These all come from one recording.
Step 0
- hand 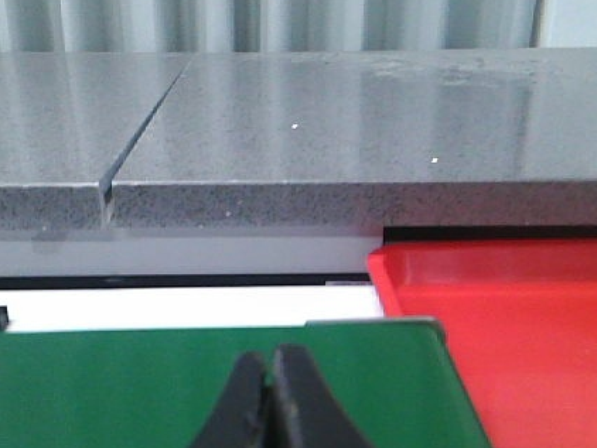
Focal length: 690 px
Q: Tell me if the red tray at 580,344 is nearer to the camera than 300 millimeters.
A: Nope
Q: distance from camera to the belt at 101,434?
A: Roughly 306 millimeters from the viewpoint.
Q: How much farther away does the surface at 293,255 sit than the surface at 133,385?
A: That's about 229 millimeters.
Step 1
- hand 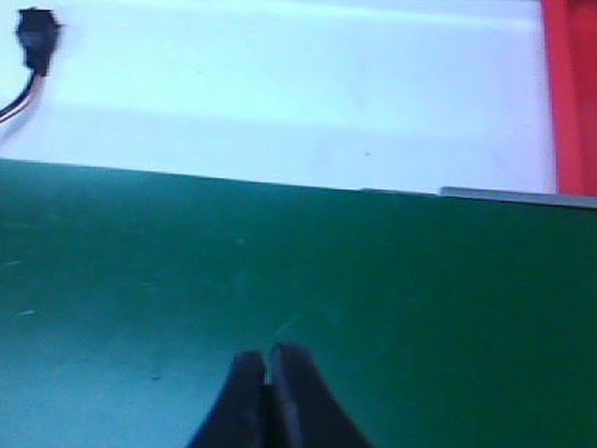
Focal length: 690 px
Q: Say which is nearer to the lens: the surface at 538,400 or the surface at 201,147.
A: I'd say the surface at 538,400.
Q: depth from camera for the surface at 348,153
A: About 375 millimeters.
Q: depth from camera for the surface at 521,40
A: Its depth is about 400 millimeters.
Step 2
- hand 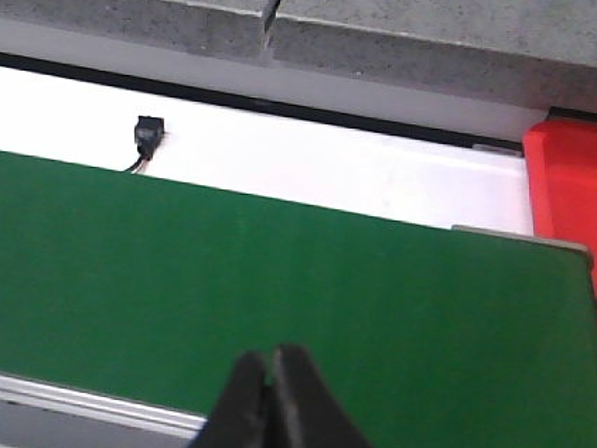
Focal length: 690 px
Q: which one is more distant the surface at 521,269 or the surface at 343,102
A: The more distant is the surface at 343,102.
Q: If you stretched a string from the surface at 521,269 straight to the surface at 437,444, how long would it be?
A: I'd say 117 millimeters.
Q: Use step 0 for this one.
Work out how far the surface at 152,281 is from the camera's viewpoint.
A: Roughly 574 millimeters.
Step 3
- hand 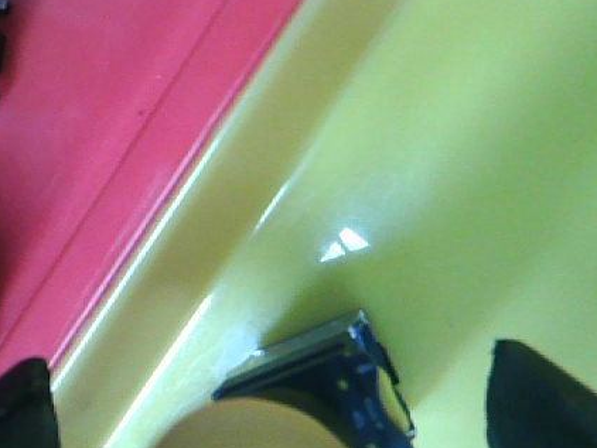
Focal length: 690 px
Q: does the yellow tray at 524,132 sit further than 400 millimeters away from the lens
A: Nope
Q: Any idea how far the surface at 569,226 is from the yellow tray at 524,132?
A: That's roughly 24 millimeters.
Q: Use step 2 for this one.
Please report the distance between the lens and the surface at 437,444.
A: It's about 302 millimeters away.
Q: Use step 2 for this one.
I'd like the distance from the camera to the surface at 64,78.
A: Estimated at 587 millimeters.
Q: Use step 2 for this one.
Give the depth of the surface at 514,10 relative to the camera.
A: About 528 millimeters.
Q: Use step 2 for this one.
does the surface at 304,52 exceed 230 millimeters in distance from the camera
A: Yep
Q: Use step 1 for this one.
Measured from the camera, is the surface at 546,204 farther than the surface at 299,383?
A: Yep
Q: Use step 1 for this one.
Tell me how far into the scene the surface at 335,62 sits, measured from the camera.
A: The depth is 398 millimeters.
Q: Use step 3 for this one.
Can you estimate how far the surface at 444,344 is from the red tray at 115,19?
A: They're about 117 millimeters apart.
